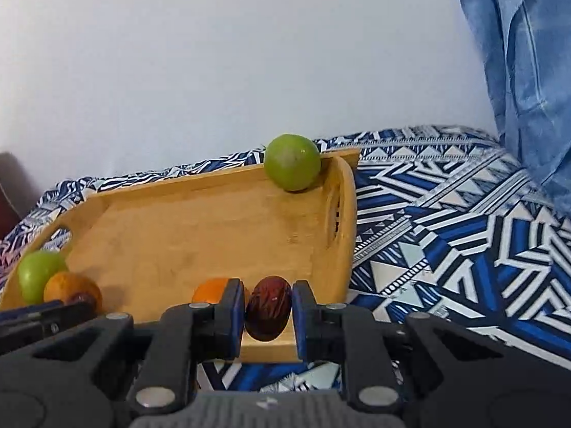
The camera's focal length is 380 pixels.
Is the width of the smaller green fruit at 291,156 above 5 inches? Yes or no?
No.
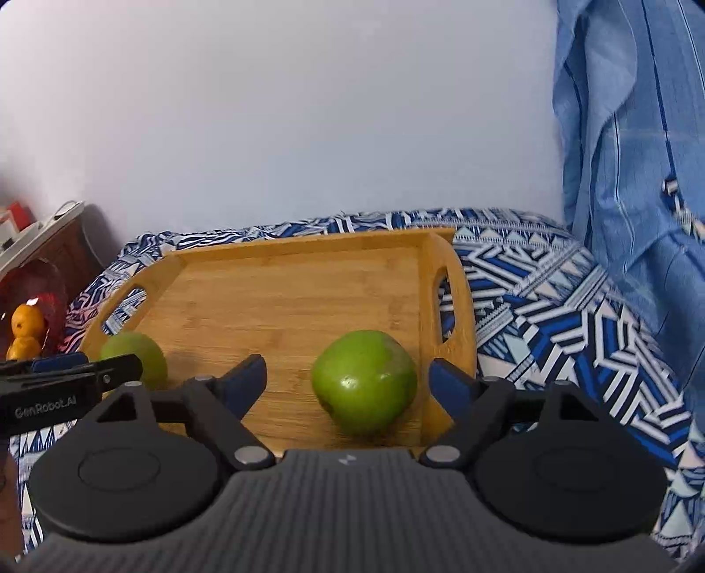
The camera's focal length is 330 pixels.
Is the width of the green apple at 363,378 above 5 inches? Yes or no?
No.
